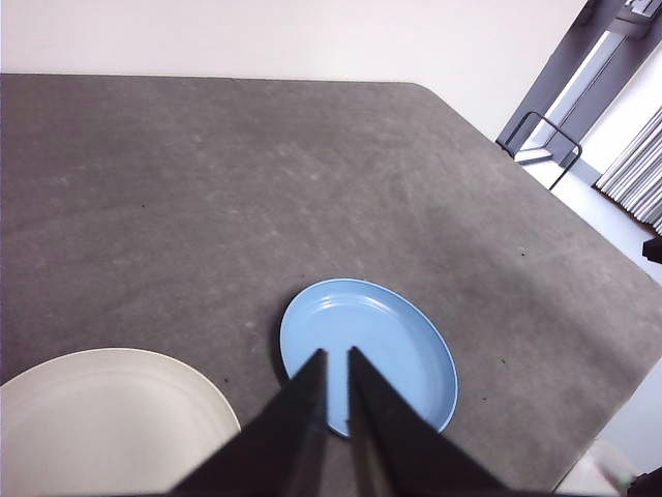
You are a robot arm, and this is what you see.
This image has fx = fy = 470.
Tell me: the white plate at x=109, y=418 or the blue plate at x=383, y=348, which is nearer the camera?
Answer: the white plate
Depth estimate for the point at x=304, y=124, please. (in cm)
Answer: 83.1 cm
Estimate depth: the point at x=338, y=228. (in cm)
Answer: 66.1 cm
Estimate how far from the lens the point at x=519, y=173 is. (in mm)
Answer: 1030 mm
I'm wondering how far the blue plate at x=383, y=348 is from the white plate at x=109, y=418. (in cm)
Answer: 27.7 cm
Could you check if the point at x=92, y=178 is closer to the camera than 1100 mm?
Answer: yes
